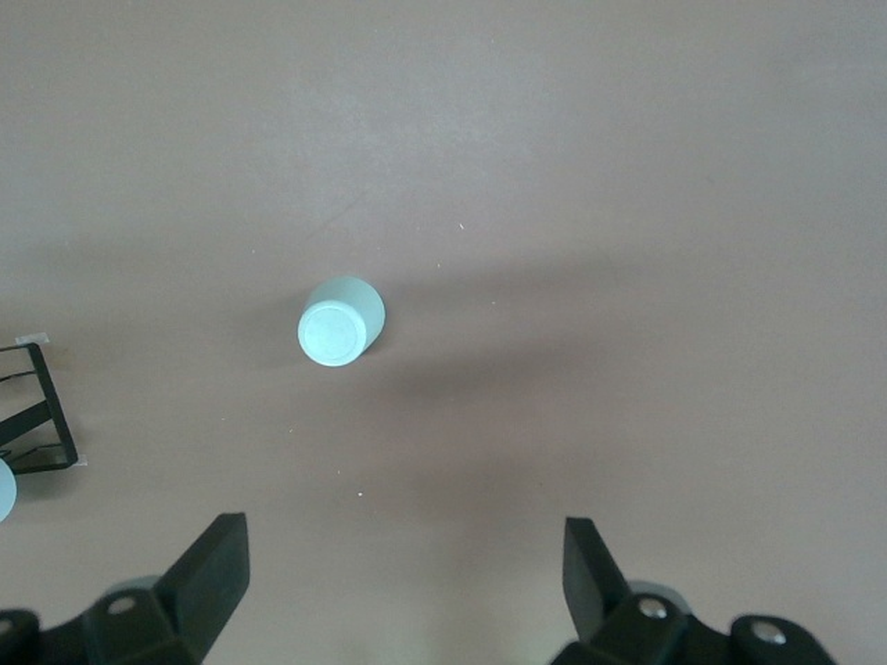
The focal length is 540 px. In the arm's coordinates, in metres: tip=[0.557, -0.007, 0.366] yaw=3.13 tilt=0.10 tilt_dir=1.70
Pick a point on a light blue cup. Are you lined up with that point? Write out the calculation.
Light blue cup: pixel (343, 317)
Spot straight below the gripper: (426, 315)
Error right in the picture ~ -0.066 m
Error up in the picture ~ 0.013 m
Picture right, in the arm's axes = (cos(yaw), sin(yaw)) = (cos(3.13), sin(3.13)) = (-1.000, 0.012)
Picture up, in the arm's axes = (-sin(yaw), cos(yaw)) = (-0.012, -1.000)
Move = error right * picture right + error up * picture up = -0.066 * (-1.000, 0.012) + 0.013 * (-0.012, -1.000) = (0.066, -0.014) m
Target = tip + move = (0.557, -0.007) + (0.066, -0.014) = (0.623, -0.021) m
Length of the move = sqrt(0.066**2 + (-0.014)**2) = 0.067 m
Lined up (within 0.02 m)? 0.067 >= 0.02, so no
